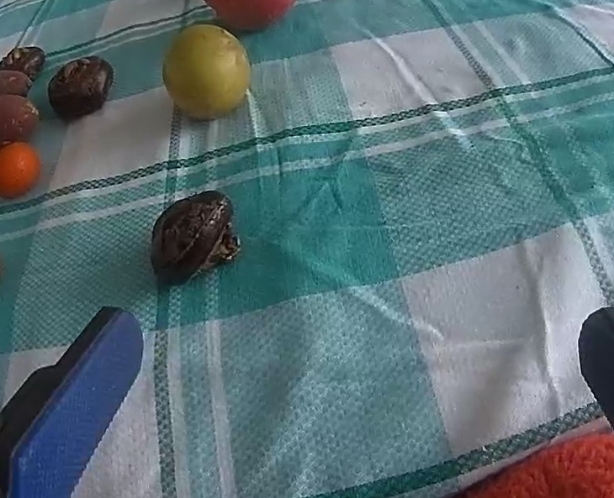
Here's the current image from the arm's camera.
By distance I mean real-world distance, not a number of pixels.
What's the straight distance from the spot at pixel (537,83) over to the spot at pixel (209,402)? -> 23.3 cm.
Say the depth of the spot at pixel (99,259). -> 23.2 cm.
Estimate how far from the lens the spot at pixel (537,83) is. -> 25.8 cm.
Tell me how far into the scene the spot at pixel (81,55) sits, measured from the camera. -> 36.1 cm.
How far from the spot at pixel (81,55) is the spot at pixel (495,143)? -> 31.6 cm.
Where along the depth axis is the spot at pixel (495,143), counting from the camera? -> 23.3 cm.
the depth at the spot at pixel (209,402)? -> 18.3 cm.
